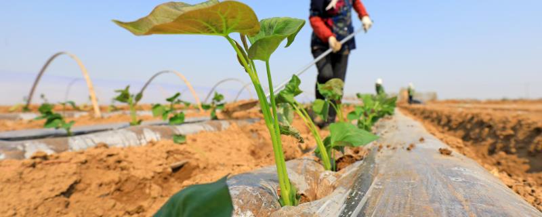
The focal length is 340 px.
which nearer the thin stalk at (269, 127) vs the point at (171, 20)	point at (171, 20)
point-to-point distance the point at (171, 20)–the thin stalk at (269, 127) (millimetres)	165
